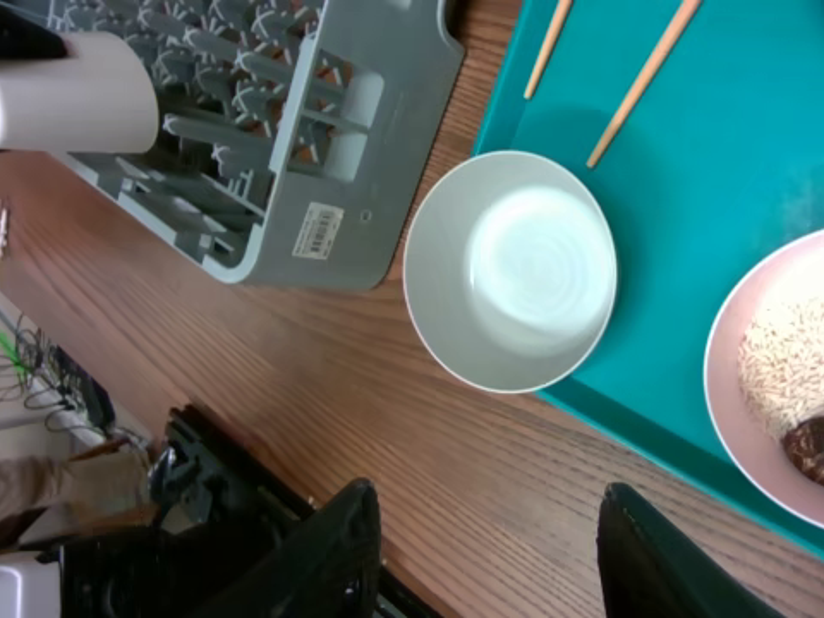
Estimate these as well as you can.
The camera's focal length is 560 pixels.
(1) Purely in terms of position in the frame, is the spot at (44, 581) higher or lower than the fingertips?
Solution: lower
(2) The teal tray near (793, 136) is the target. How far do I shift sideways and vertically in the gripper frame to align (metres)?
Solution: right: 0.139 m; up: 0.037 m
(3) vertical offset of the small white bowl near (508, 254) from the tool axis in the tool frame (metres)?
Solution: down: 0.036 m
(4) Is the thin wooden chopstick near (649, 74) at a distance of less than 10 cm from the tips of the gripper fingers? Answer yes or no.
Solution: no
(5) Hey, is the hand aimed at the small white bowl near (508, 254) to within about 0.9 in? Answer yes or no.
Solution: no
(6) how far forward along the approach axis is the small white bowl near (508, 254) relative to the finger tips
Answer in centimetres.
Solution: about 23.4 cm
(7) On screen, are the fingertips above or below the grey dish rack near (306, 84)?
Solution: below
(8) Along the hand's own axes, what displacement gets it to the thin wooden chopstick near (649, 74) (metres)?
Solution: right: 0.080 m; up: 0.062 m; forward: 0.229 m
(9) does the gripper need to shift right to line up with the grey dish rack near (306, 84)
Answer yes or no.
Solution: no
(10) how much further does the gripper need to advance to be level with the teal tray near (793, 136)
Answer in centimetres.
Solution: about 19.0 cm
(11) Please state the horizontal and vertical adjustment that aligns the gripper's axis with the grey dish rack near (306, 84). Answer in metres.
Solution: left: 0.084 m; up: 0.058 m
